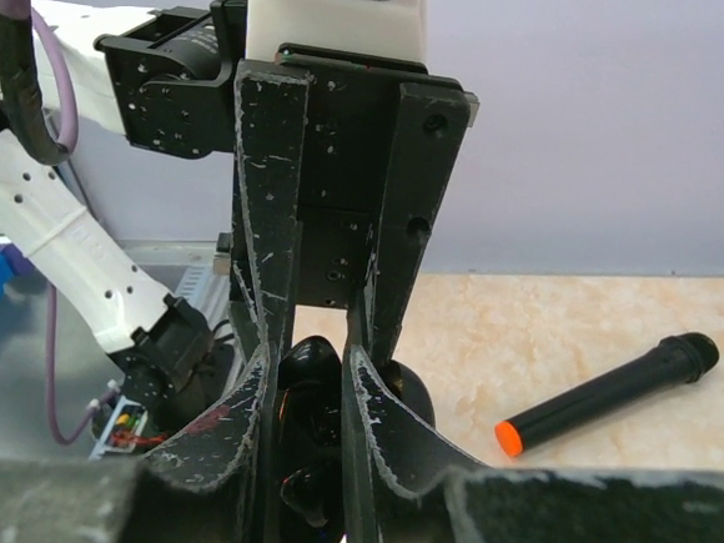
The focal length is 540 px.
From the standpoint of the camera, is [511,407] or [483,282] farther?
[483,282]

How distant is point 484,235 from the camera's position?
2.495ft

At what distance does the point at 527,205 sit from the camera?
0.723 meters

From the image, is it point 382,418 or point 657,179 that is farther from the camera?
point 657,179

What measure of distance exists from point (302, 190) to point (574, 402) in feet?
1.429

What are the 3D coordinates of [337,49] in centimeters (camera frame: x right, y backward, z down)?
(-0.8, -17.3, -7.1)

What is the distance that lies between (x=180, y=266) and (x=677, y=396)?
640mm

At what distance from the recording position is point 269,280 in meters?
0.164

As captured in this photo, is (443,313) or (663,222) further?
(663,222)

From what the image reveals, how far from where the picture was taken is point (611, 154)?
2.188 ft

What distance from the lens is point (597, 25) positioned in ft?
1.898

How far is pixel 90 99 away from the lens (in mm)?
287

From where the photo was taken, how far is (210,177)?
0.741 metres

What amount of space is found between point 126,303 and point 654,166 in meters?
0.616

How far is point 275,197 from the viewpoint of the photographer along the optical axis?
0.164 m

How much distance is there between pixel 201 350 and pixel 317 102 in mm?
384

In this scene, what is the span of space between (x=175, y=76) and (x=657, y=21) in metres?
0.526

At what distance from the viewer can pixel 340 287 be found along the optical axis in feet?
0.703

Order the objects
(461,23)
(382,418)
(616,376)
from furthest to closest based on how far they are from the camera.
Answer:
(461,23) → (616,376) → (382,418)

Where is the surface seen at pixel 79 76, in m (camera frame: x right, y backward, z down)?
(-0.151, -0.281, -0.104)

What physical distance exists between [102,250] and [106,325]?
0.065 m

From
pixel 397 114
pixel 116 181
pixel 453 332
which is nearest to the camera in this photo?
pixel 397 114

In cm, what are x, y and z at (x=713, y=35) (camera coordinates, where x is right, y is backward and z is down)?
(35.9, -57.5, -24.2)
